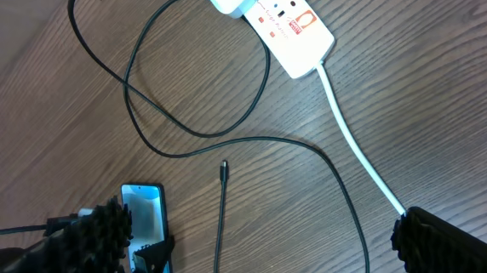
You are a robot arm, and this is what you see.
> So how far away from us is the phone in this picture?
Looks like 417 mm.
> how far left-right is the phone relative to the hand
Estimate: 195 mm left.
